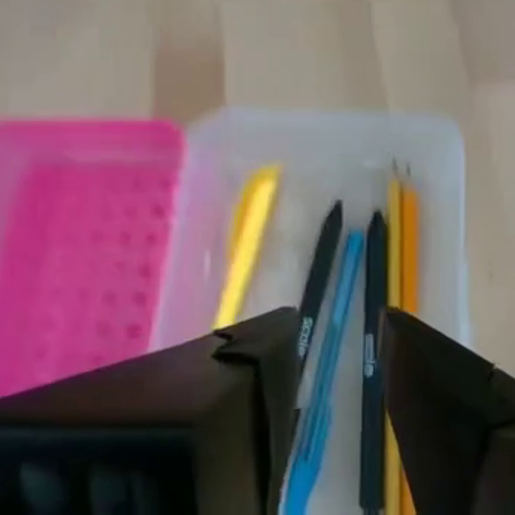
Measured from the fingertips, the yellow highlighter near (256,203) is 149 millimeters away.
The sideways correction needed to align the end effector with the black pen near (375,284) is 27 millimeters to the right.
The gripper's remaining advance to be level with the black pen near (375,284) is 114 millimeters.
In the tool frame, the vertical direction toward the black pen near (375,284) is down.
